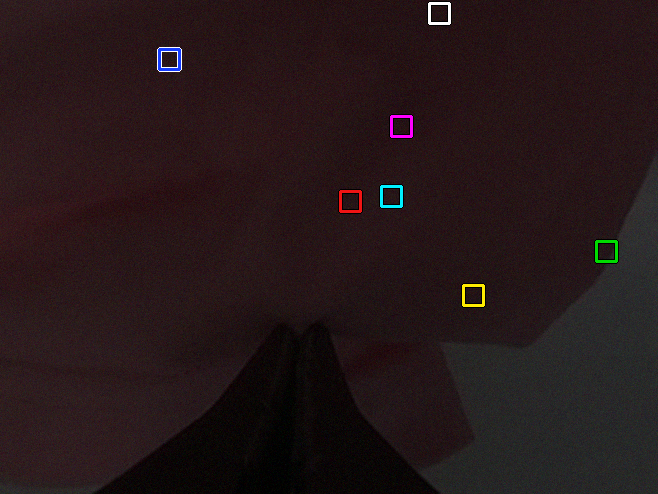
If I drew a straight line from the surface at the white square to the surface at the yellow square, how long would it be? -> approx 76mm
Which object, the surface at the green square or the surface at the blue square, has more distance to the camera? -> The surface at the green square is the more distant one.
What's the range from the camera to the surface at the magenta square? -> Depth: 235mm.
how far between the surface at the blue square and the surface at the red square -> I'd say 56mm.
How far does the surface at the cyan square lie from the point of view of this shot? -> The camera is 238mm from the surface at the cyan square.
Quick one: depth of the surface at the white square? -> Roughly 228mm.
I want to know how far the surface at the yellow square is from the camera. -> It's 257mm away.
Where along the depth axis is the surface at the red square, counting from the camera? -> 237mm, roughly.
